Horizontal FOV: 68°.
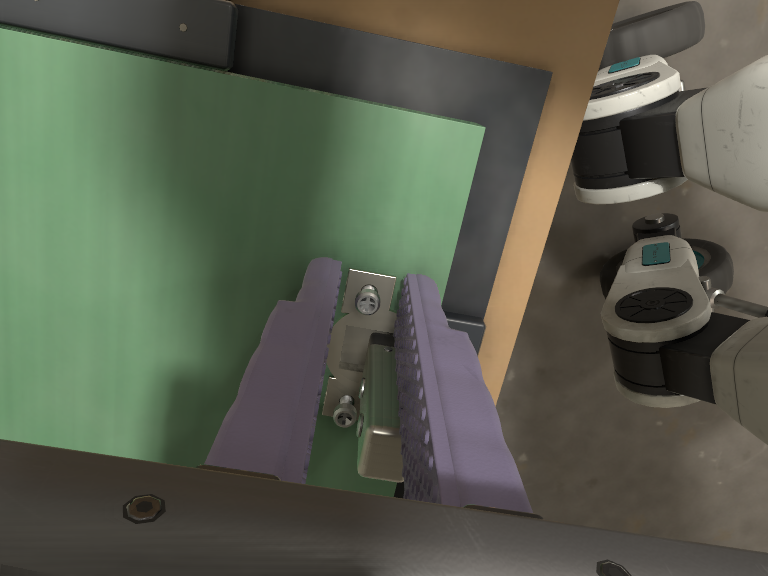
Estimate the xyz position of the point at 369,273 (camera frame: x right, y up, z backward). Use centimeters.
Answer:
(-0.5, 0.5, -21.0)

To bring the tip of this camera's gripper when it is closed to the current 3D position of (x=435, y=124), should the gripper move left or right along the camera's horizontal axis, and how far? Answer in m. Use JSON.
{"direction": "right", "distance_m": 0.023}

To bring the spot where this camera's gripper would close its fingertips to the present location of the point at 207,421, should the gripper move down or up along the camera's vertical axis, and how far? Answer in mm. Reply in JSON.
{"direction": "down", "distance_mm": 51}

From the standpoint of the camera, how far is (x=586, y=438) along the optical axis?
4.080 feet

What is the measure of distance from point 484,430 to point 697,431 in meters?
1.334

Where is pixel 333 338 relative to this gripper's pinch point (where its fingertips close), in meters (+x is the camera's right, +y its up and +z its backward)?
(-0.014, -0.016, -0.011)

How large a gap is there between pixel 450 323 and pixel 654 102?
43.9cm

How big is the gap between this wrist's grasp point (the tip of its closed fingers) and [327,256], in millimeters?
21

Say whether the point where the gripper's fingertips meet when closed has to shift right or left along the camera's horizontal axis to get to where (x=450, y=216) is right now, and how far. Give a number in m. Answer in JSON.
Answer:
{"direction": "right", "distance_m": 0.029}

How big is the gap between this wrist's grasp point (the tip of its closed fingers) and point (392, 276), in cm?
1.2

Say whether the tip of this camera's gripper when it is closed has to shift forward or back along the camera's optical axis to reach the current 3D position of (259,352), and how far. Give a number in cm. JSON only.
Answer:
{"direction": "back", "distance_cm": 7.9}

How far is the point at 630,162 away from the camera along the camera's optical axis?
567mm

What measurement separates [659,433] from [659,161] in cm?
89.1

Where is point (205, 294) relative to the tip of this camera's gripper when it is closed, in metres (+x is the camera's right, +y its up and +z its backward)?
(-0.061, 0.001, -0.006)

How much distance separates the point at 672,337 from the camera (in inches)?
24.92

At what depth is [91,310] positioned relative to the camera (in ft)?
0.709

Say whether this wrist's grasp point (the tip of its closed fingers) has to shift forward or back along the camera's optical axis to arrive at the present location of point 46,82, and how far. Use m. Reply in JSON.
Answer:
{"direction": "back", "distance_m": 0.021}

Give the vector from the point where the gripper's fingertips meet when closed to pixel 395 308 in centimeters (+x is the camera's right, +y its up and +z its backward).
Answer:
(1.0, -0.5, -0.9)

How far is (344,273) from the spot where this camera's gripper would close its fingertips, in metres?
0.013

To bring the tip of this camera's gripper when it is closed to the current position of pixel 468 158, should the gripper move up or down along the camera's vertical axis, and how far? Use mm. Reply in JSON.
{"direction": "up", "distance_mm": 48}
